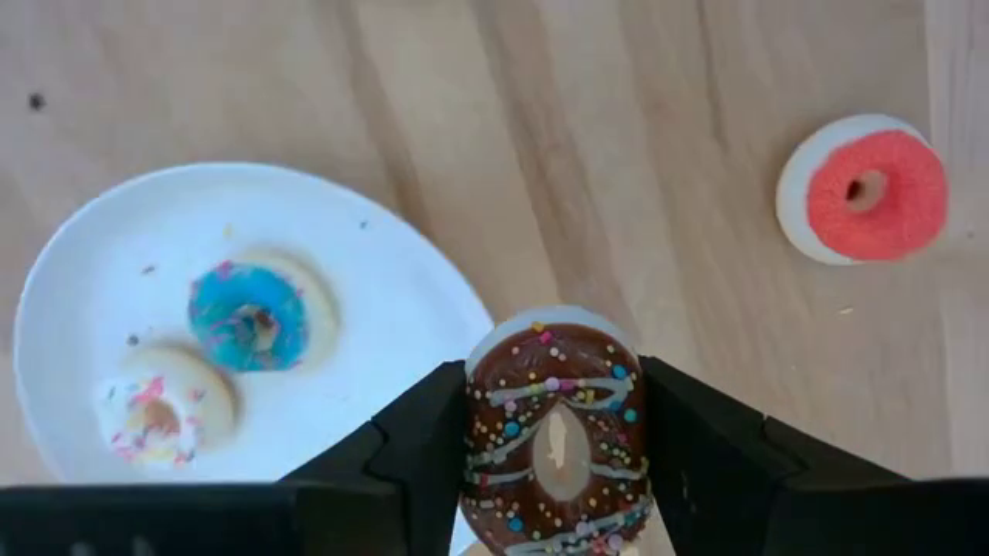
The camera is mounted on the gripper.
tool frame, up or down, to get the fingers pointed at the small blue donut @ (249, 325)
Go down.

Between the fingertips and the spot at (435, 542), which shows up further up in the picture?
In the picture, the fingertips appear further up.

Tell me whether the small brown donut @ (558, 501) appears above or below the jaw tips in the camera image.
The small brown donut @ (558, 501) appears below the jaw tips in the camera image.

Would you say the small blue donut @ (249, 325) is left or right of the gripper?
Confirmed: left.

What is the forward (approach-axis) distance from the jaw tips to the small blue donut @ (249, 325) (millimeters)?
73 millimeters in the pointing direction.

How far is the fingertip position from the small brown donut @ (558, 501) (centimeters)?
It's 2.8 centimeters.

